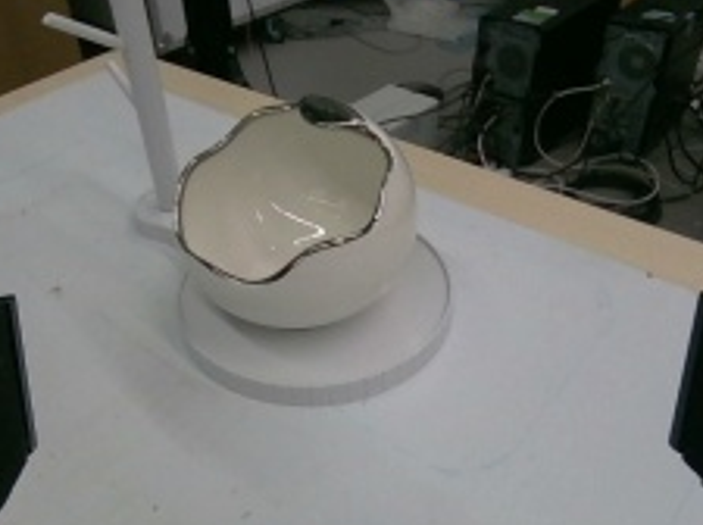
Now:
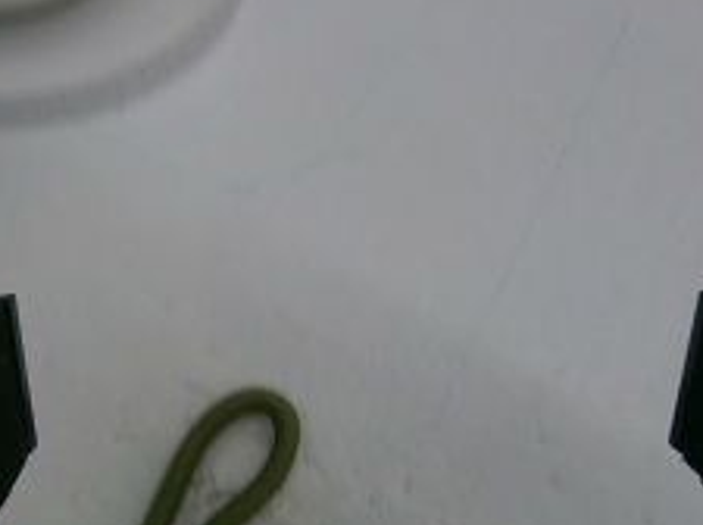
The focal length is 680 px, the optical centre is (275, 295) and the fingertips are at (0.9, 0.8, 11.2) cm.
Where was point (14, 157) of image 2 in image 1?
[292, 427]
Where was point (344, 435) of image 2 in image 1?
out of view
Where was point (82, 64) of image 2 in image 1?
[344, 368]
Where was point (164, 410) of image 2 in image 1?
out of view
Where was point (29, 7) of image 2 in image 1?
[314, 327]
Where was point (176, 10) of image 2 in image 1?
[409, 337]
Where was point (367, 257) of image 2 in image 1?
out of view
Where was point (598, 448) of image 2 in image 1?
out of view
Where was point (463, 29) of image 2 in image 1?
[615, 368]
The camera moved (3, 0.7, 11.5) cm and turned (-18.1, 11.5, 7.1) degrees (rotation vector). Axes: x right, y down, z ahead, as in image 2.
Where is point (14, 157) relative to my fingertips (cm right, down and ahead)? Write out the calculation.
In image 1: (292, 427)
Lens distortion: small
With the camera's turn undone = (292, 427) rotated by (18.1, -11.5, -7.1) degrees = (157, 216)
Disparity in x = 157 - 14 = 143 px
Pixels from centre = 157 - 275 = -118 px
Depth = (focal length × move right - pixels from centre × move ahead) / disparity = (680 × 3 - (-118) × 11.5) / 143 = (2040 - (-1357)) / 143 = 3397 / 143 = 23.8 cm
Right of the camera = (x - centre x) × depth / focal length = (14 - 275) × 23.8 / 680 = -9.1 cm
Down from the camera = (y - centre y) × depth / focal length = (157 - 295) × 23.8 / 680 = -4.8 cm
From the fingertips = (right, down, depth) - fingertips = (-9.1, -4.8, 23.8) - (0.9, 0.8, 11.2) = (-10.0, -5.6, 12.6) cm
Between the fingers? no
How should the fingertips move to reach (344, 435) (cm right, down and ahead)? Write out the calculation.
In image 1: out of view, so can't triangulate
Depth by eye ≈ 18.3 cm
Right of the camera = (x - centre x) × depth / focal length = (344 - 275) × 18.3 / 680 = 1.9 cm
Down from the camera = (y - centre y) × depth / focal length = (435 - 295) × 18.3 / 680 = 3.8 cm
From the fingertips = (right, down, depth) - fingertips = (1.9, 3.8, 18.3) - (0.9, 0.8, 11.2) = (1.0, 3.0, 7.1) cm
Between the fingers? no
